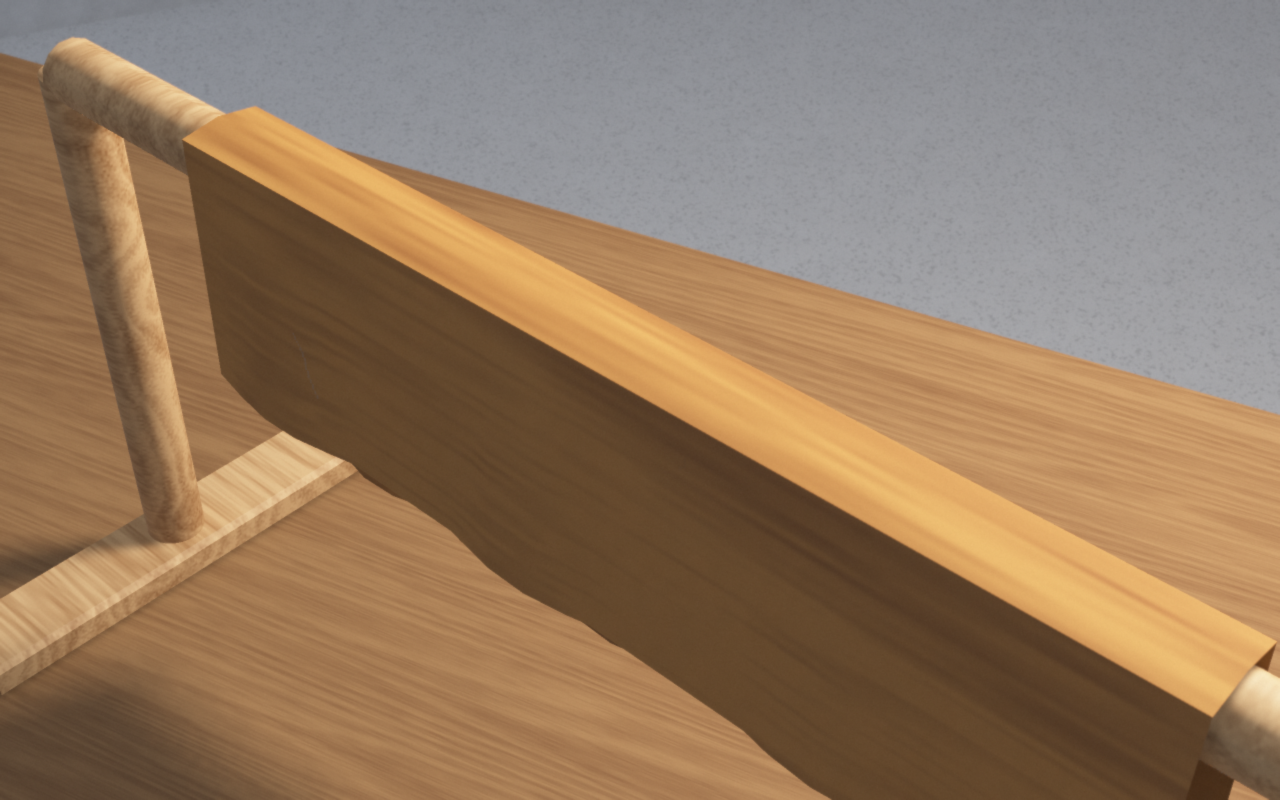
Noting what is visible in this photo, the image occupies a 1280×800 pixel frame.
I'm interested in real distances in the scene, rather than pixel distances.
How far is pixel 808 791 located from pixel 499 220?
1.114ft

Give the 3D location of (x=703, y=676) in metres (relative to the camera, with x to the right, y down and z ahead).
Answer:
(0.014, 0.062, 0.388)

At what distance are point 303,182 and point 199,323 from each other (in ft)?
1.009

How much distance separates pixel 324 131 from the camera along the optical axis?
244.0 cm

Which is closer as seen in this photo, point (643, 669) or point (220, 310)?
point (220, 310)

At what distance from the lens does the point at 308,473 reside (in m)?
0.623

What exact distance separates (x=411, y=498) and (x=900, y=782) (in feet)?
0.500

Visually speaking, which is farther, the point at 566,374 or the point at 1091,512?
the point at 1091,512

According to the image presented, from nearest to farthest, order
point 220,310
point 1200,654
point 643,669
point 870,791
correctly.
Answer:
point 1200,654 < point 870,791 < point 220,310 < point 643,669

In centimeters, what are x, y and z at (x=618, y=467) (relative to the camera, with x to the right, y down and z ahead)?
(-0.5, 1.5, 37.6)

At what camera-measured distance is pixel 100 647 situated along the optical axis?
57.3 cm

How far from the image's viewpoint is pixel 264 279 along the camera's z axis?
0.444 m

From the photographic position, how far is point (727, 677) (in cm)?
38.1

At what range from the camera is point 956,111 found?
2478 millimetres

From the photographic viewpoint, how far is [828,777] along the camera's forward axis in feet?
1.210

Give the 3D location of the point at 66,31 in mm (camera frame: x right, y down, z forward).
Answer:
(-884, -568, 2686)

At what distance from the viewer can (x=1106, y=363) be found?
2.011 metres

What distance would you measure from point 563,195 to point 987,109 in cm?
63.8

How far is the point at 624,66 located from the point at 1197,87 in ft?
2.742

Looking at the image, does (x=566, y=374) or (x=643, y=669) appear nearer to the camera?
(x=566, y=374)

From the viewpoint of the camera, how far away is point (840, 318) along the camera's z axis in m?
0.717

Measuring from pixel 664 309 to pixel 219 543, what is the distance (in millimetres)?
216

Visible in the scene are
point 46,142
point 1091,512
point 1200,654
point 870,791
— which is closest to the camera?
point 1200,654
